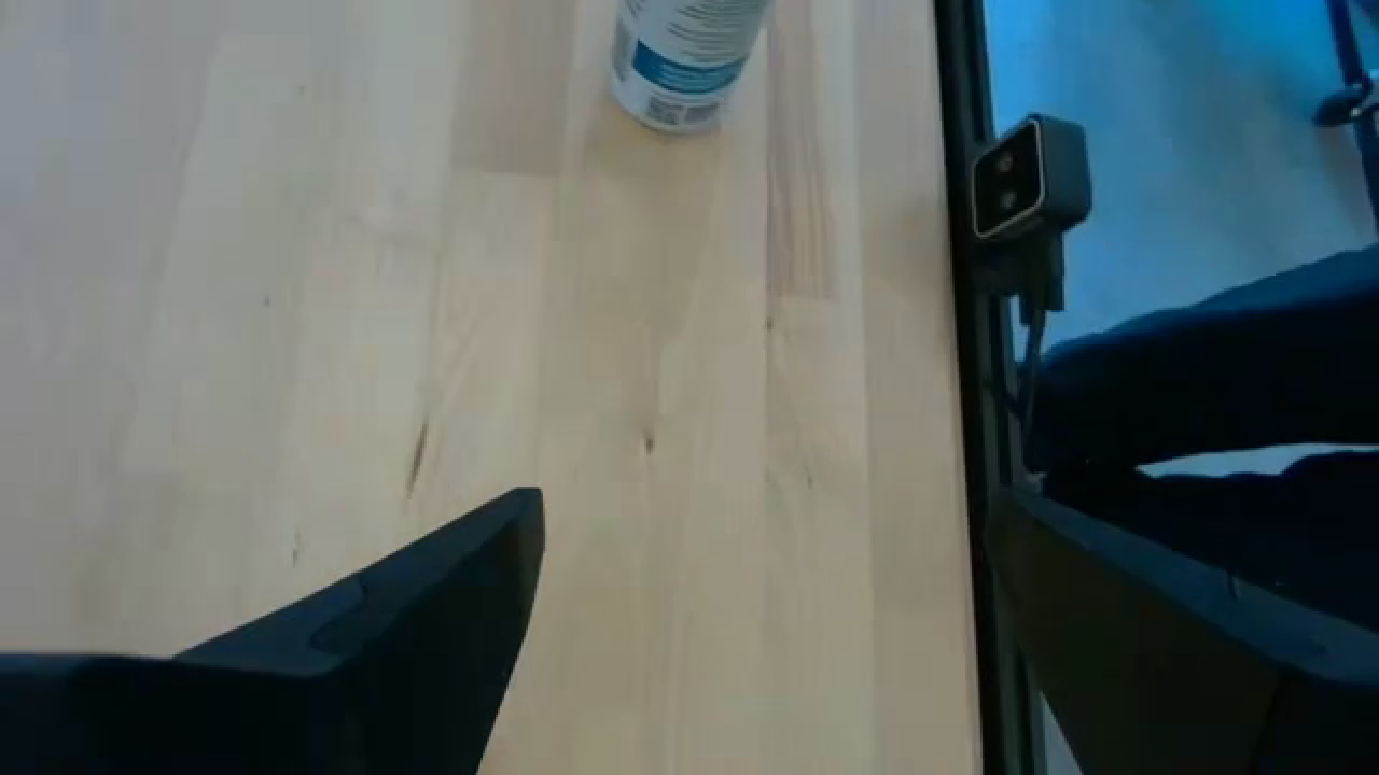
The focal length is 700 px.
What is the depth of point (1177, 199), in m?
1.501
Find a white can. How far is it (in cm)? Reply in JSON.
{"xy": [681, 39], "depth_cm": 25.9}
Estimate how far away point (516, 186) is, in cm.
29.7
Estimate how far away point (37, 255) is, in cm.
25.0
